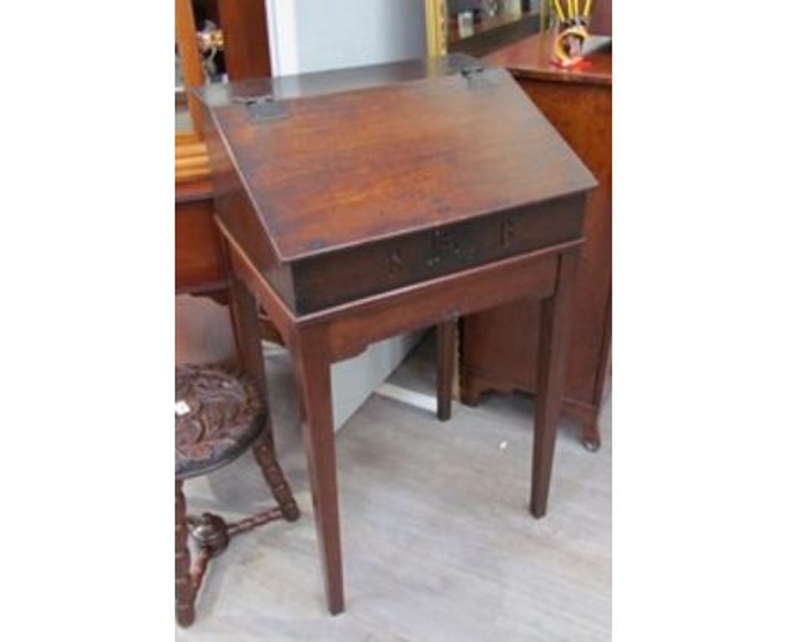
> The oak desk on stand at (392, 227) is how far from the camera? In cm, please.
About 189.4cm from the camera.
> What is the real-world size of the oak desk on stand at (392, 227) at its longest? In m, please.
close to 0.981m
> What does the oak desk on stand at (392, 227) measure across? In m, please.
About 0.649m across.
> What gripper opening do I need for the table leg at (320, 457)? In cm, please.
5.0cm wide.
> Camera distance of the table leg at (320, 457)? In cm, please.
About 206.4cm from the camera.
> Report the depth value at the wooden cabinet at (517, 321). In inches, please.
The wooden cabinet at (517, 321) sits about 106.4in away.
